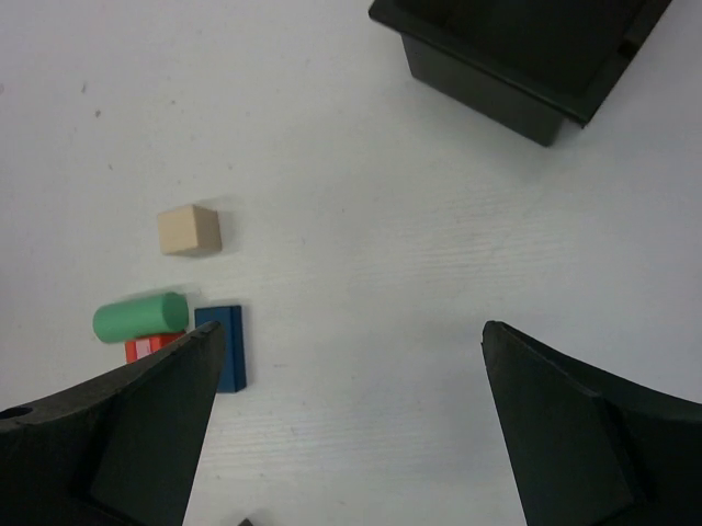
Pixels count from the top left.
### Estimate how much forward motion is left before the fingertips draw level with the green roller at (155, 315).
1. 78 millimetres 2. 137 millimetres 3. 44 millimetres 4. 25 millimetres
1

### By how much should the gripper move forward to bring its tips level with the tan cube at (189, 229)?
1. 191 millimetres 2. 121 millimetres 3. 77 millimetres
2

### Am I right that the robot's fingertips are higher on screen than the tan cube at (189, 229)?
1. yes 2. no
2

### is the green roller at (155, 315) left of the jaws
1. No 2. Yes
2

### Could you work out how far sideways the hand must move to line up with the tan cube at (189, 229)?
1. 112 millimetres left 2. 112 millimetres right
1

